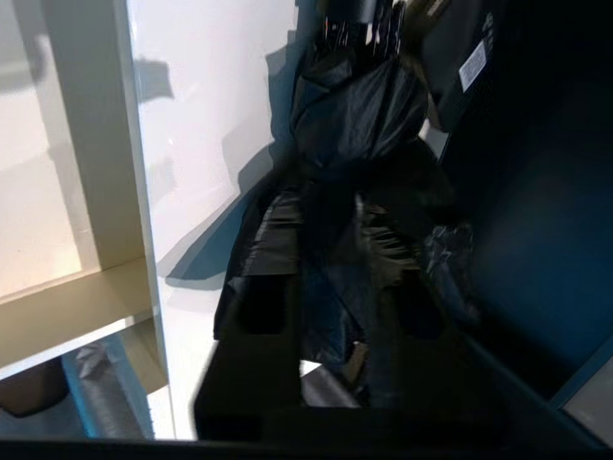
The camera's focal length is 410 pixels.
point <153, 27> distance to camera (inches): 7
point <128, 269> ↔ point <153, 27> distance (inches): 11
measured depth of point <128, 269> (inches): 15
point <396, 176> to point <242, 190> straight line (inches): 4
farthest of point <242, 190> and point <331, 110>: point <242, 190>
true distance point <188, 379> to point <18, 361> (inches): 5
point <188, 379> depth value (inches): 14
